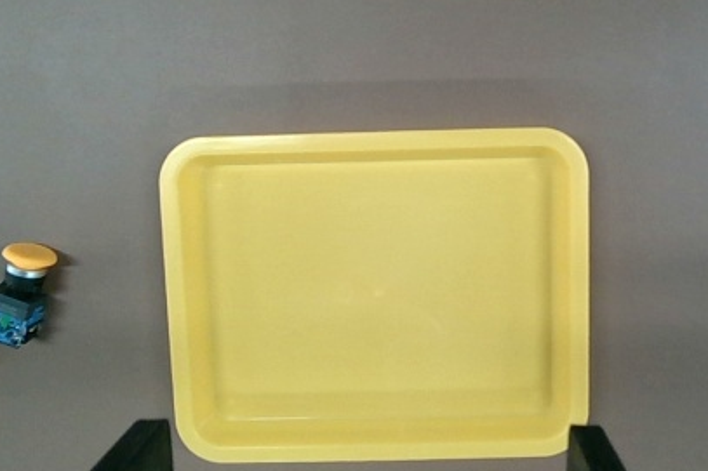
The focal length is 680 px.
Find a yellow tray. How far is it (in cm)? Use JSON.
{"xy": [376, 289], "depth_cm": 55.7}
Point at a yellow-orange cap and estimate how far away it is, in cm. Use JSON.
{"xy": [25, 254], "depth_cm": 53.9}
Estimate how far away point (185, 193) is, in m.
0.532
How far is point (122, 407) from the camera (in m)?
0.572
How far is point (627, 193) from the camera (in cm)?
54.7
